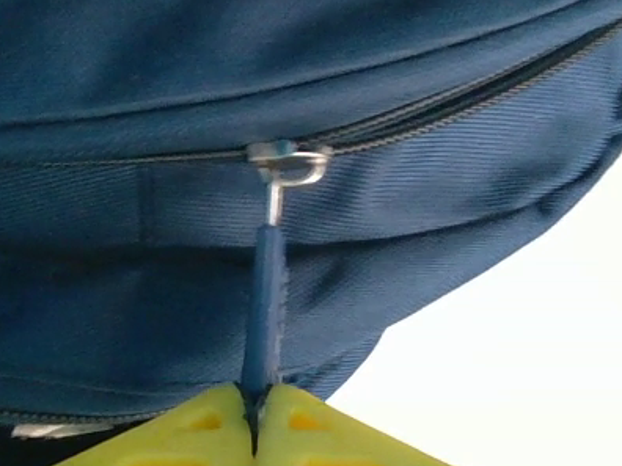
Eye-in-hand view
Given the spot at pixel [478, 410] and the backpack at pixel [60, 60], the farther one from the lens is the spot at pixel [478, 410].
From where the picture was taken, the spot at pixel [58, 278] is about 11.9 cm away.
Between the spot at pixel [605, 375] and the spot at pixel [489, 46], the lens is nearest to the spot at pixel [489, 46].
